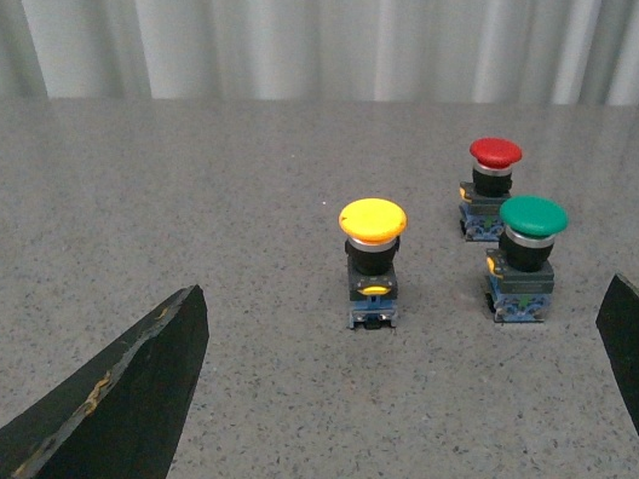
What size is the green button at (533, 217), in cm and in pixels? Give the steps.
Real size: about 3.6 cm
Endpoints: (501, 217), (566, 217)
Apparent size = 566 - 501 = 65 px
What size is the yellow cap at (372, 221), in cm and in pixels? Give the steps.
Real size: about 3.8 cm
Endpoints: (339, 221), (406, 221)
Apparent size = 406 - 339 = 67 px
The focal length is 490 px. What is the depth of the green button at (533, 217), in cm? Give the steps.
Depth = focal length * real size / apparent size = 490 * 3.6 / 65 = 27.1 cm
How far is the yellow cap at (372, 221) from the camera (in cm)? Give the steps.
Depth = focal length * real size / apparent size = 490 * 3.8 / 67 = 27.8 cm
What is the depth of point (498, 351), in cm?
28.8
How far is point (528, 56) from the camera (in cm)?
68.1
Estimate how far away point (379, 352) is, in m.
0.29
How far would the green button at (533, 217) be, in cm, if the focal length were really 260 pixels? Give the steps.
Depth = focal length * real size / apparent size = 260 * 3.6 / 65 = 14.4 cm
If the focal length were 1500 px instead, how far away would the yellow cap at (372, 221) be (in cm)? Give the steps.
Depth = focal length * real size / apparent size = 1500 * 3.8 / 67 = 85.1 cm
